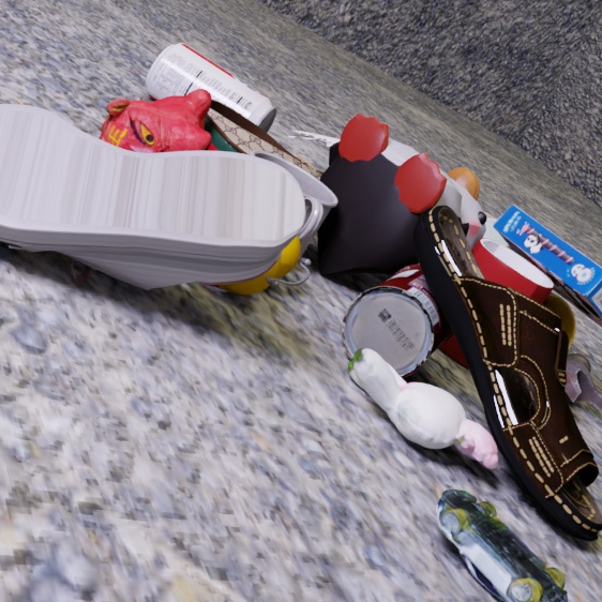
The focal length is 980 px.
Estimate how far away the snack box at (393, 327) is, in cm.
76.5
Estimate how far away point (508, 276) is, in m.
0.870
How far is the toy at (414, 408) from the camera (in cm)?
65.9
